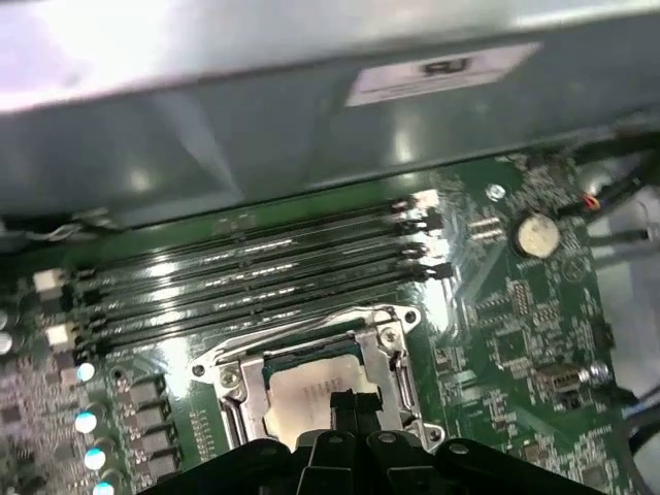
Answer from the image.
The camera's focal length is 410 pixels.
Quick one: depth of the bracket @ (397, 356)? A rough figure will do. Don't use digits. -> Eighteen centimetres
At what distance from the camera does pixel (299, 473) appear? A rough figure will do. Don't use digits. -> Ten centimetres
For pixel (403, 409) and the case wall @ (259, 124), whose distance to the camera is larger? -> Pixel (403, 409)
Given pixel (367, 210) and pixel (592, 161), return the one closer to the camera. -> Pixel (367, 210)
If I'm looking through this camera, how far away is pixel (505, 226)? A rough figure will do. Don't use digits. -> Nineteen centimetres
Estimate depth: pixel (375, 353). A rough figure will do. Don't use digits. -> Eighteen centimetres
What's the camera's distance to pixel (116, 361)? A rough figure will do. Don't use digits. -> Seventeen centimetres
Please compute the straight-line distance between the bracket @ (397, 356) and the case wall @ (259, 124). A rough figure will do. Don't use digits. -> Thirteen centimetres
